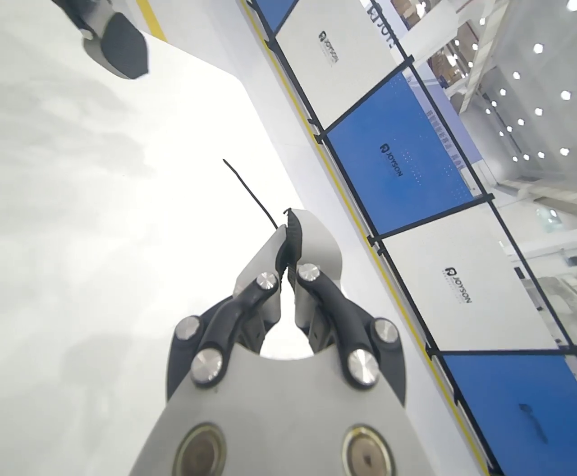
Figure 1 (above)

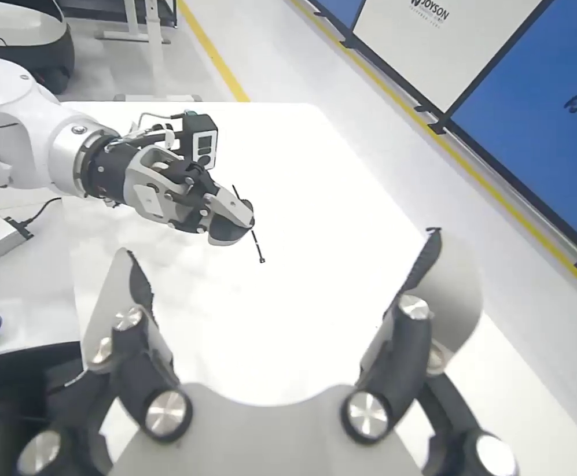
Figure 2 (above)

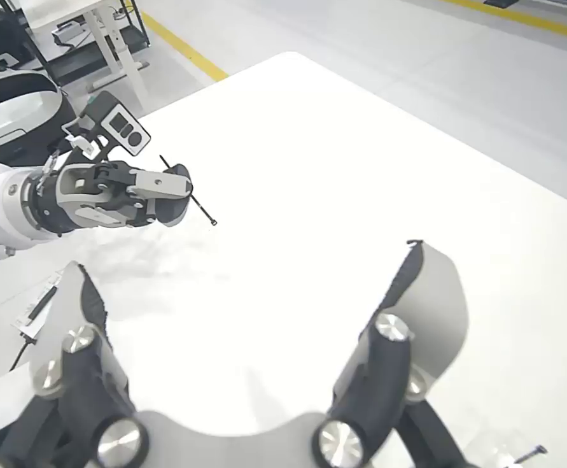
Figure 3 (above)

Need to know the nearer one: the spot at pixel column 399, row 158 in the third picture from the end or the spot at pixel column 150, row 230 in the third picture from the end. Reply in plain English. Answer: I'd say the spot at pixel column 150, row 230 in the third picture from the end.
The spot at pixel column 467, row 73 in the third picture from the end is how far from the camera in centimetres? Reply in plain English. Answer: Somewhere near 359 cm.
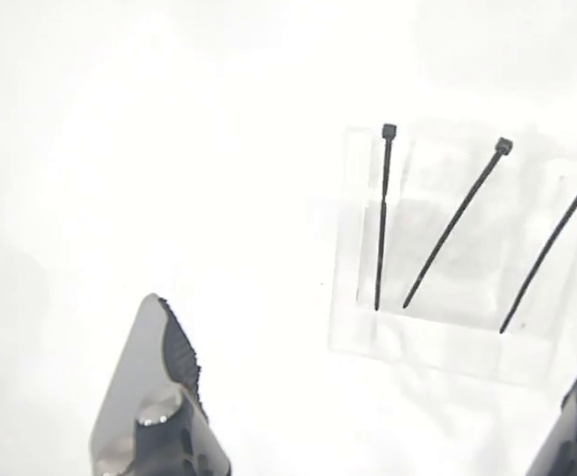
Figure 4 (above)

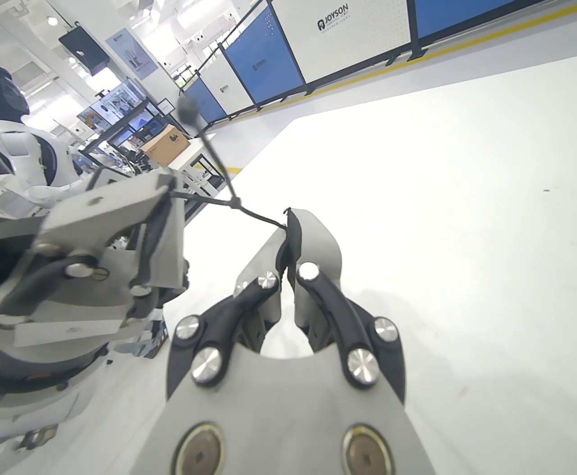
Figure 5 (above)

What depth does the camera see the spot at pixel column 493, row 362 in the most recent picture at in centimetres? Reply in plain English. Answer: That's 13 cm.
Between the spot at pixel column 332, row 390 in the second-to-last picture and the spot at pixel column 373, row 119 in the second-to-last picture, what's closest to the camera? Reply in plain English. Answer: It looks like the spot at pixel column 373, row 119 in the second-to-last picture is nearer.
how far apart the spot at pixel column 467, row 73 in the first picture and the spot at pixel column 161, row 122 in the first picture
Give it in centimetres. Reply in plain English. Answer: It comes to 520 cm.
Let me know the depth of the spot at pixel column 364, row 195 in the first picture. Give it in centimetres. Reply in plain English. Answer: Estimated at 201 cm.
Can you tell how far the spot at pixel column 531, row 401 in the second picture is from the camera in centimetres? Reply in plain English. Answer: It's 39 cm away.
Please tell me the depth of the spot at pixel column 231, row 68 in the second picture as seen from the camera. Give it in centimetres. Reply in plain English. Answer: The depth is 174 cm.
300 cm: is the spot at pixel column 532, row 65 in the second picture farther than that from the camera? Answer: No
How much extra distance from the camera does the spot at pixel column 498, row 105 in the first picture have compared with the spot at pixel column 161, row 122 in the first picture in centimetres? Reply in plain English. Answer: Estimated 356 cm.
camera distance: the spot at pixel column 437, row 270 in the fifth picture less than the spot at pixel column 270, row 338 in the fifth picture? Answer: Yes
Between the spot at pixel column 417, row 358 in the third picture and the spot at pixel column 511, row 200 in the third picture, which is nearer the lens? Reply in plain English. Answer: The spot at pixel column 417, row 358 in the third picture, it seems.
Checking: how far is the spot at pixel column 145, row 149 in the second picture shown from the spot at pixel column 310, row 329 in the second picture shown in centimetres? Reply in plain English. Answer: I'd say 30 cm.
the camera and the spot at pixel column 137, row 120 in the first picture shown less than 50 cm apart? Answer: Yes
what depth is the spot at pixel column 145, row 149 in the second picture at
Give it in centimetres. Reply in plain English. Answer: Approximately 23 cm.
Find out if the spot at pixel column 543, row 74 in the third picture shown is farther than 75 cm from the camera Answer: Yes
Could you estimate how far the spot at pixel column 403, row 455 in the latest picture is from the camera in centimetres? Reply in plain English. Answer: 4 cm from the camera.
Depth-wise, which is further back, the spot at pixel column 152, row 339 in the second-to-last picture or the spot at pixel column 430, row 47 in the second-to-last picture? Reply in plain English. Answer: The spot at pixel column 430, row 47 in the second-to-last picture is further.
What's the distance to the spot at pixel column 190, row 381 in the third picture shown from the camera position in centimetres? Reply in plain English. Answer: About 30 cm from the camera.
